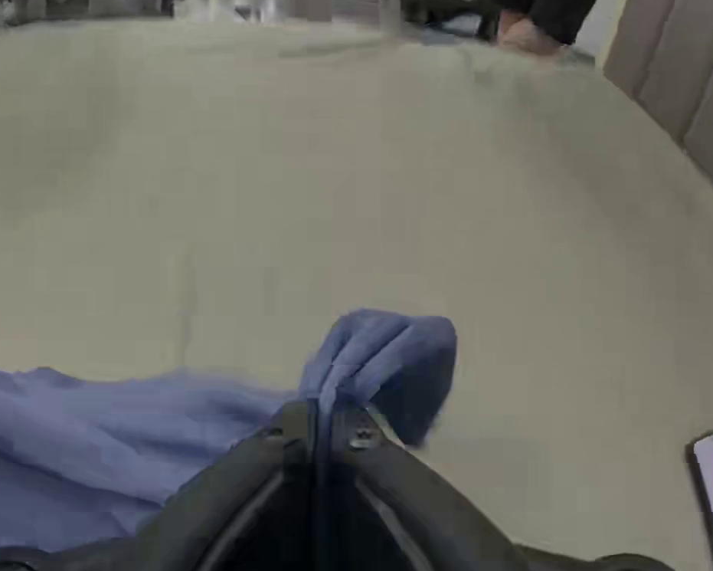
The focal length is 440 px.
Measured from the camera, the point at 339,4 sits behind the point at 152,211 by 214 cm.
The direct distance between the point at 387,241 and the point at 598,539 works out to 29 cm.
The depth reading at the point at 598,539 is 23 cm.
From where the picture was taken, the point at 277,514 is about 8 cm away.
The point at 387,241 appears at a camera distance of 38 cm.
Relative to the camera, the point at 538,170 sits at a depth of 49 cm.
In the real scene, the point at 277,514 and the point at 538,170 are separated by 51 cm, point to point.
